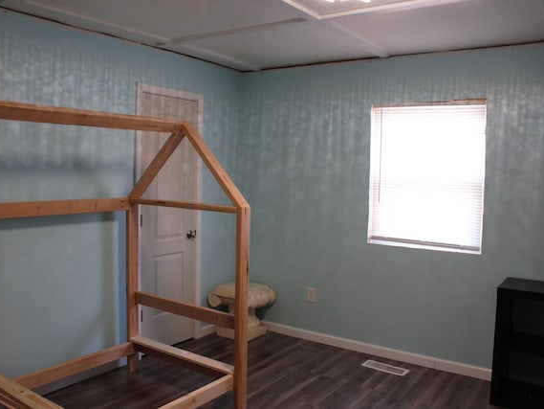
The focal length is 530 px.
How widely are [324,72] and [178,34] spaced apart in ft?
4.22

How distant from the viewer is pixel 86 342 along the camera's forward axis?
3385 mm

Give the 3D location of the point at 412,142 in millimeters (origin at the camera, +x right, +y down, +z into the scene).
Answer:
(1017, -450, 3868)

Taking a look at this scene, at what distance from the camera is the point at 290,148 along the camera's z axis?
435cm

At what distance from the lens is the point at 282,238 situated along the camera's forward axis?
445cm

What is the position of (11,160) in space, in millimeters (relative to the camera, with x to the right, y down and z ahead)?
(-1427, -241, 2901)

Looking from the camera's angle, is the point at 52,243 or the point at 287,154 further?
the point at 287,154

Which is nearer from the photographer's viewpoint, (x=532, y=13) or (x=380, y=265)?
(x=532, y=13)

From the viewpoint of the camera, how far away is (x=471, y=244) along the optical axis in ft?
12.1

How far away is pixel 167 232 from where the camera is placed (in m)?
3.99

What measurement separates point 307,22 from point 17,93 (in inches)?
65.1

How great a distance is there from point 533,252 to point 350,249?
4.15ft

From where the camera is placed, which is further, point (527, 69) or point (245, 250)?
point (527, 69)

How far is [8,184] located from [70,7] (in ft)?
3.31

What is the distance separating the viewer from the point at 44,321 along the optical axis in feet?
10.3

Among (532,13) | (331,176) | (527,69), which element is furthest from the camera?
(331,176)

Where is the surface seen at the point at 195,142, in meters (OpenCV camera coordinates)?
(-0.44, -0.35, 3.02)

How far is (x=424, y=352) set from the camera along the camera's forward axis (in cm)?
382

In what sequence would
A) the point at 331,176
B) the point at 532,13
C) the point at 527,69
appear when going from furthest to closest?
the point at 331,176 > the point at 527,69 > the point at 532,13

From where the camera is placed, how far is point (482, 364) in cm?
360

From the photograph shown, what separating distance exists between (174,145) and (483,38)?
2.00 meters

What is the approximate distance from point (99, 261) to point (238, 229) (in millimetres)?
1162

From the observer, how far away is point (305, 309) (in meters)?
4.36
